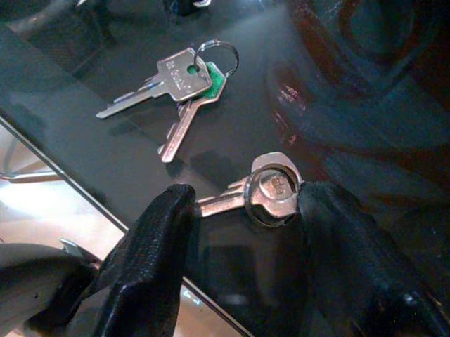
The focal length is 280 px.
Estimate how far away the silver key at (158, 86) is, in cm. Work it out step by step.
Real size ≈ 5.1 cm
Endpoints: (97, 113), (205, 66)
Size in the image = √((205 - 97)² + (113 - 66)²) = 118 px
Depth = focal length × real size / size in the image = 280 × 5.1 / 118 = 12.1 cm
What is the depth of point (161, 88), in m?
0.119
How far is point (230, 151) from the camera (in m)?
0.122
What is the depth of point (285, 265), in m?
0.103
